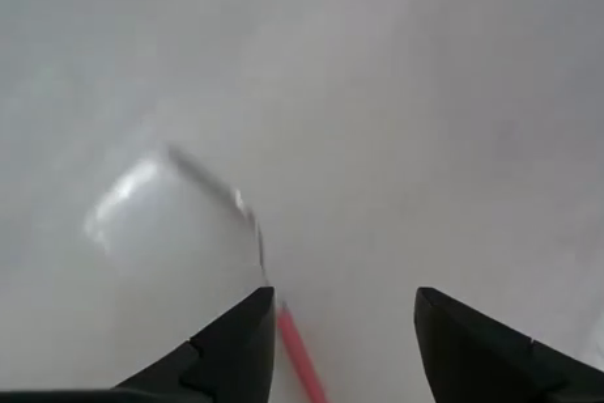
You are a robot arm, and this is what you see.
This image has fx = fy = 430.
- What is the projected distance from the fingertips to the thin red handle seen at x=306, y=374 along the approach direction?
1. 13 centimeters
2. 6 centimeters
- 1. 13 centimeters
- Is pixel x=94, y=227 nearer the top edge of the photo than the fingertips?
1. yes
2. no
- 1. yes
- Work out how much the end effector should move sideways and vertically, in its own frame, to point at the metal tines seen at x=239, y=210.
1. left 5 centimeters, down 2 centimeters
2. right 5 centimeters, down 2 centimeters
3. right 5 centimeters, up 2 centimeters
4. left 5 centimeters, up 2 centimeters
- 1. left 5 centimeters, down 2 centimeters
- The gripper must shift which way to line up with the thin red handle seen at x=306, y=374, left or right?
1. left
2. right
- 1. left
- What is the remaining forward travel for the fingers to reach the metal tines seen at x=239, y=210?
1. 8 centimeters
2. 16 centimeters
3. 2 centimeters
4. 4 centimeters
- 2. 16 centimeters
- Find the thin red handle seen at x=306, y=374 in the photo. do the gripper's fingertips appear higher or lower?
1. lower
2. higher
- 2. higher
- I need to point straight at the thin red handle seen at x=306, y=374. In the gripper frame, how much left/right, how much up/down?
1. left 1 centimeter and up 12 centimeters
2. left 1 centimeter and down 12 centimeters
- 2. left 1 centimeter and down 12 centimeters
